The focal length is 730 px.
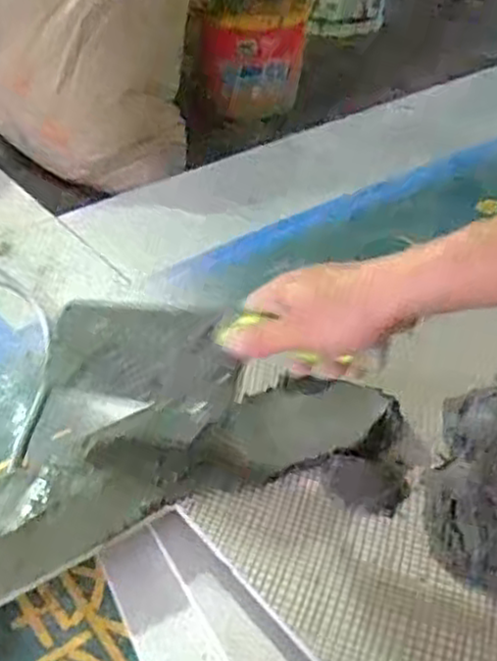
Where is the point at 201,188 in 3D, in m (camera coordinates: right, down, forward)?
(-0.079, -0.227, 1.185)

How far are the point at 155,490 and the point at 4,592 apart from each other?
142 millimetres

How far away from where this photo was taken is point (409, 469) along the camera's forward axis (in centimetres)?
63.4

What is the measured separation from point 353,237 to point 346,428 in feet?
1.383

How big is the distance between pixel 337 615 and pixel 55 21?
0.867 metres

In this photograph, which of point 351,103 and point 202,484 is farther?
point 351,103

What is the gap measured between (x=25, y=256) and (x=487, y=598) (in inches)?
26.85

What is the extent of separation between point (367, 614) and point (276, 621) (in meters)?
0.065

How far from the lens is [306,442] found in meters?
0.638

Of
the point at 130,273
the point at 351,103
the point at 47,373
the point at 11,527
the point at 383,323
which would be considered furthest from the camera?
the point at 351,103

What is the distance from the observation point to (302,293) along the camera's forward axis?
0.498m

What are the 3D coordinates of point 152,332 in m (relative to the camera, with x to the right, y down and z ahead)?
(-0.085, 0.002, 0.631)

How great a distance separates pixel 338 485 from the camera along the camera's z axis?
61.4 centimetres

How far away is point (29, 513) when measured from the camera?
1.864 ft

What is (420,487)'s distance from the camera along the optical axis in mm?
621

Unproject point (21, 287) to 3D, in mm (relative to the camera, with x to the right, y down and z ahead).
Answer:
(-288, -54, 900)

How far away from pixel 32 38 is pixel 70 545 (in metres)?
0.774

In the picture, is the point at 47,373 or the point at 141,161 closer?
the point at 47,373

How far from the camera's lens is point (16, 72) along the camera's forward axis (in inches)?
42.94

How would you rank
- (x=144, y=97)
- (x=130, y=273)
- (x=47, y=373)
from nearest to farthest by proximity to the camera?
(x=47, y=373) < (x=130, y=273) < (x=144, y=97)

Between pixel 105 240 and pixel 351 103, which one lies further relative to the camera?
pixel 351 103

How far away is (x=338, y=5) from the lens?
6.147 feet

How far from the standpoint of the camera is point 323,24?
1.877 m
